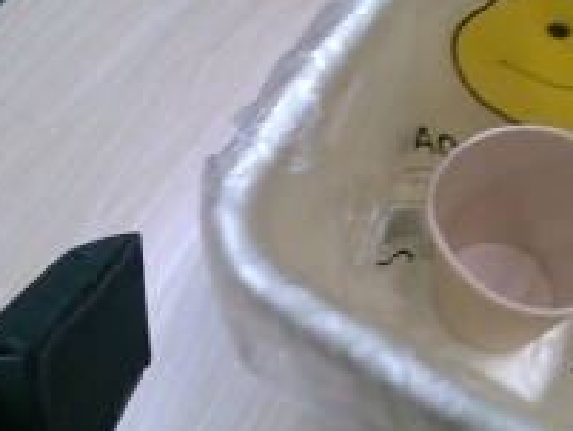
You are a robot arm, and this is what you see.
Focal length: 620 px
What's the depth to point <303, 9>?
15.6 inches
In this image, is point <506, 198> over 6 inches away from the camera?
Yes
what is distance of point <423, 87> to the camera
10.3 inches
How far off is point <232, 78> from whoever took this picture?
14.9 inches
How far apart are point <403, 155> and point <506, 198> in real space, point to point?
2.0 inches
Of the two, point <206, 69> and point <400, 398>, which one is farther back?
Point <206, 69>
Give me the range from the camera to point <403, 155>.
11.4 inches
